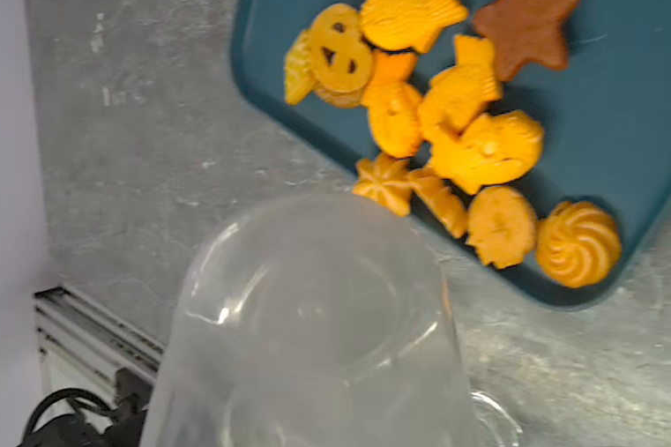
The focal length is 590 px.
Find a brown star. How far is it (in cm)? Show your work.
Position in the image: (523, 22)
Edges: (476, 12), (561, 29)
Span in pixels = √((561 − 476)² + (29 − 12)²) = 87 px
Real span ≈ 4.2 cm
Distance from the camera = focal length × real span / span in pixels = 590 × 4.2 / 87 = 28.5 cm
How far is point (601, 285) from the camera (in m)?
0.309
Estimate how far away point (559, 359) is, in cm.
33.6
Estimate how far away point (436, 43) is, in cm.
34.3
